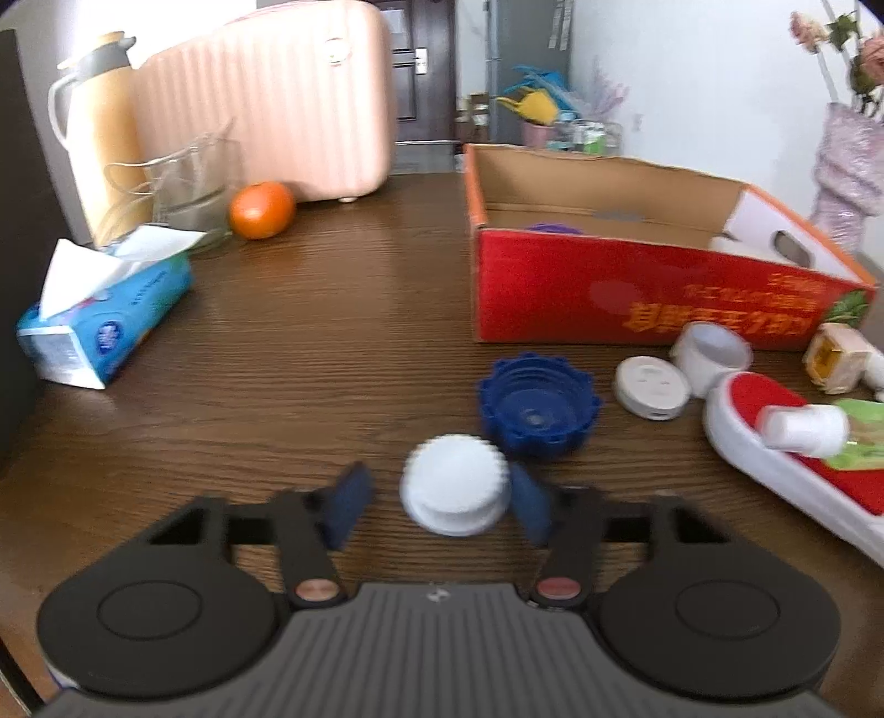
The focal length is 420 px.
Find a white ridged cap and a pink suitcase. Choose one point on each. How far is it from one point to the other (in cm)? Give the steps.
White ridged cap: at (454, 485), depth ≈ 14.5 cm
Pink suitcase: at (299, 105), depth ≈ 34.3 cm
Difference in the image plane ≈ 34.4 cm
Depth difference = 34.3 - 14.5 = 19.8 cm
Straight-line distance = sqrt(difference in the image plane^2 + depth difference^2) = sqrt(34.4^2 + 19.8^2) = 39.7 cm
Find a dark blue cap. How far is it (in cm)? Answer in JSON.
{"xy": [539, 406], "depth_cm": 18.7}
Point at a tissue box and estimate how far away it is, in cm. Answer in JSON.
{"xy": [105, 326], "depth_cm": 20.8}
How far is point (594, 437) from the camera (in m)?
0.185
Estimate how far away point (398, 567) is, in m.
0.142
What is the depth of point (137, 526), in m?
0.147
